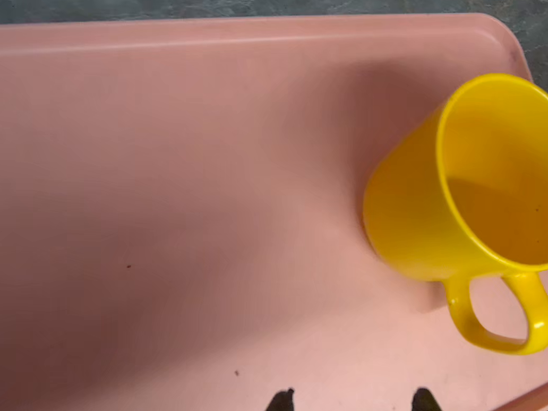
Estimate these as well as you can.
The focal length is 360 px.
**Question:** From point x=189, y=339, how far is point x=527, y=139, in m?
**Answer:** Approx. 0.198 meters.

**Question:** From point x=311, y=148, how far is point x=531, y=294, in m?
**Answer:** Approx. 0.147 meters.

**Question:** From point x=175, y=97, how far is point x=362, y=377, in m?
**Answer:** Approx. 0.189 meters.

